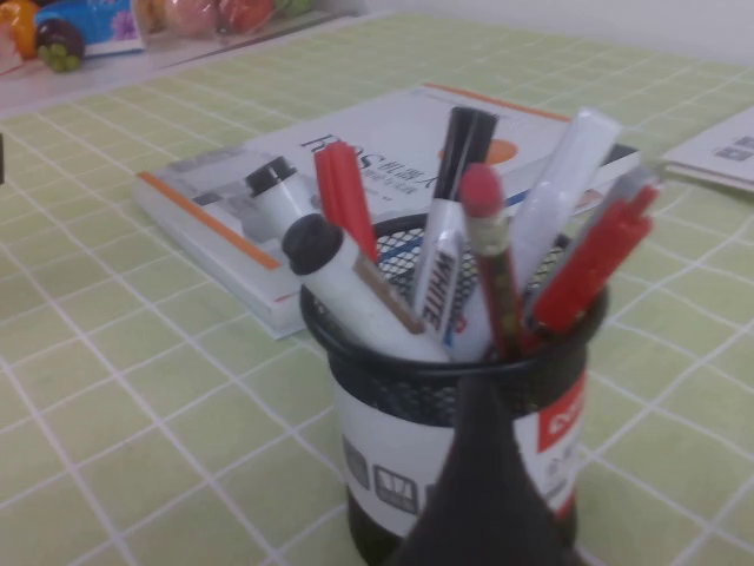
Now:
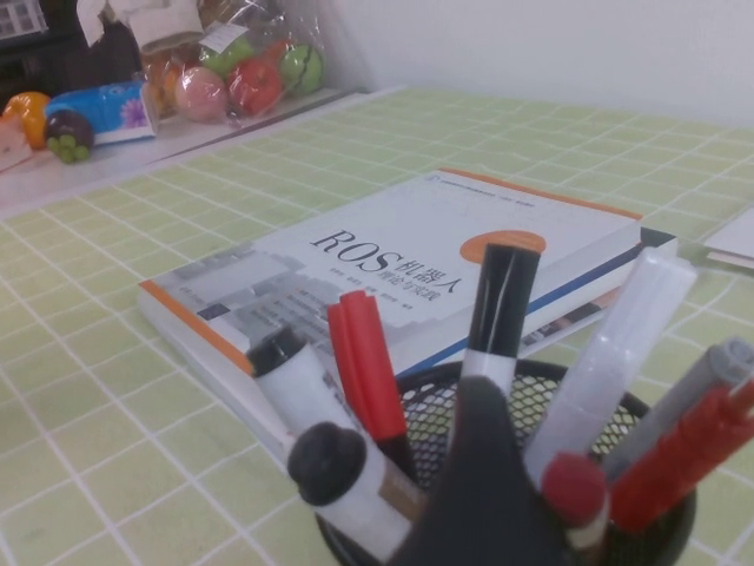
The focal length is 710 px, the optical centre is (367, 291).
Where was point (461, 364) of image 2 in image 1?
[427, 215]
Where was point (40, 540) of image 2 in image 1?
[52, 383]
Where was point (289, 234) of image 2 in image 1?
[278, 136]
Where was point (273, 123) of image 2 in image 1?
[263, 41]
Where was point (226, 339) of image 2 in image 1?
[220, 220]
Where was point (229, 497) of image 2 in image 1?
[221, 353]
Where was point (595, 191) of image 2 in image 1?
[570, 112]
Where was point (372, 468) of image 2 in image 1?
[348, 249]
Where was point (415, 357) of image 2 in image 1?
hidden
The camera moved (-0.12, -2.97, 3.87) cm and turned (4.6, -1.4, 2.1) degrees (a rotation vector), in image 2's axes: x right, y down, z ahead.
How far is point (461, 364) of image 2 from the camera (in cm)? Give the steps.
In image 1: (427, 215)
Lens distortion: small
Without the rotation = (427, 215) rotated by (-4.6, 1.4, -2.1) degrees = (442, 270)
Disparity in y = 270 - 364 = -94 px
Pixels from centre = 270 - 291 = -21 px
Depth = (focal length * move down - pixels from centre * move ahead) / disparity = (710 * (-2.97) - (-21) * 3.87) / (-94) = (-2108.7 - (-81.27)) / (-94) = -2027.43 / (-94) = 21.6 cm
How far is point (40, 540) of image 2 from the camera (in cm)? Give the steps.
In image 1: (52, 383)
Lens distortion: small
Without the rotation = (52, 383) rotated by (-4.6, 1.4, -2.1) degrees = (73, 452)
Disparity in y = 452 - 540 = -88 px
Pixels from centre = 452 - 291 = 161 px
Depth = (focal length * move down - pixels from centre * move ahead) / disparity = (710 * (-2.97) - 161 * 3.87) / (-88) = (-2108.7 - 623.07) / (-88) = -2731.77 / (-88) = 31.0 cm
